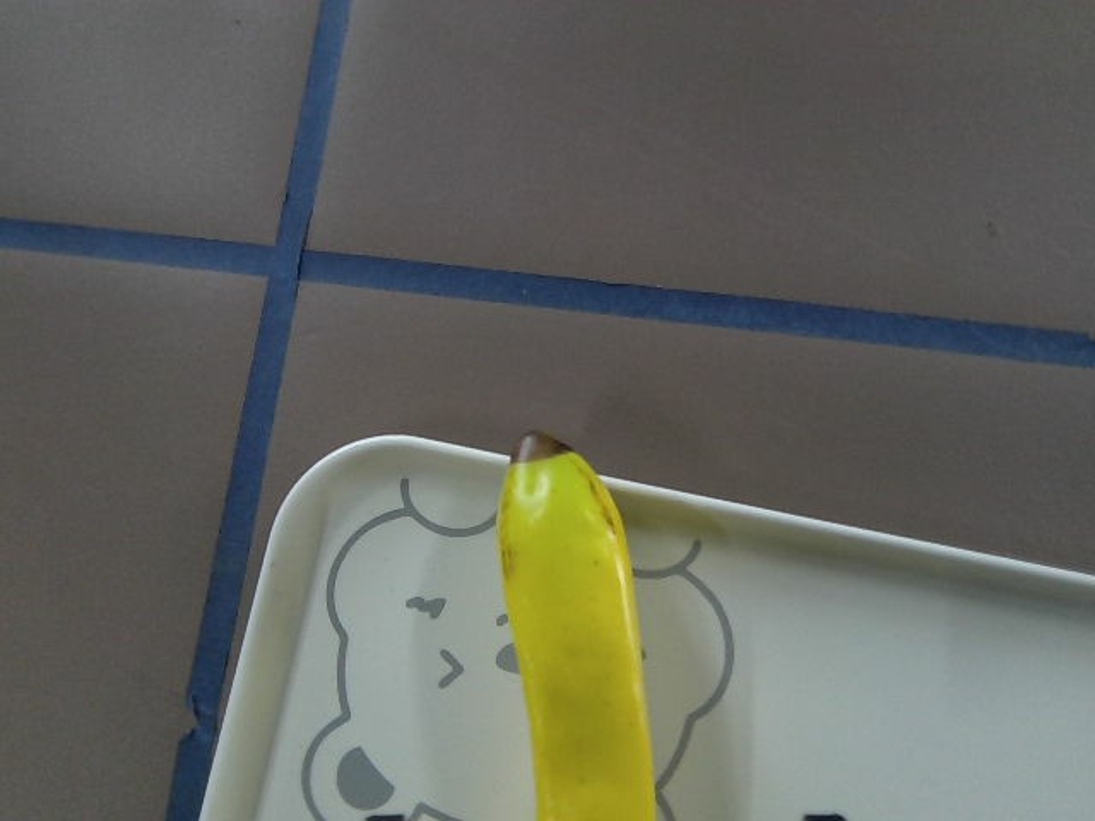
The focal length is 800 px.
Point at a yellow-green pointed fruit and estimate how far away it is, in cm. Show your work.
Position in the image: (568, 582)
Endpoints: (513, 636), (637, 620)
Apparent span = sqrt((637 - 513)^2 + (636 - 620)^2) = 125 px
Real span: about 3.0 cm
Depth = focal length * real span / apparent span = 800 * 3.0 / 125 = 19.2 cm
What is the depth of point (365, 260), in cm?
24.1
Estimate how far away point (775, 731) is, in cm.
21.0
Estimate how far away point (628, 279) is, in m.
0.234
